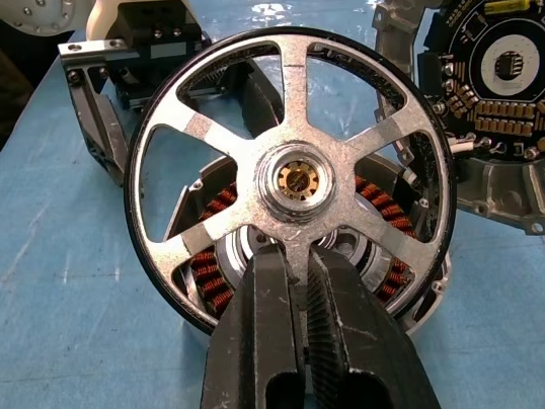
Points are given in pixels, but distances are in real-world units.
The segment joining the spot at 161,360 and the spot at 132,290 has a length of 37 mm.
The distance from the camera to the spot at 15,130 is 259 mm.
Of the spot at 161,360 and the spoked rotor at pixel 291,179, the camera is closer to the spoked rotor at pixel 291,179.
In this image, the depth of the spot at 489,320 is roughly 162 mm.
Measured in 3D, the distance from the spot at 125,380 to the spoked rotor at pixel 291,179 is 108 mm.
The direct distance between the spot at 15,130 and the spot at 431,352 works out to 277 mm.
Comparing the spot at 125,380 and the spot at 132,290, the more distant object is the spot at 132,290.
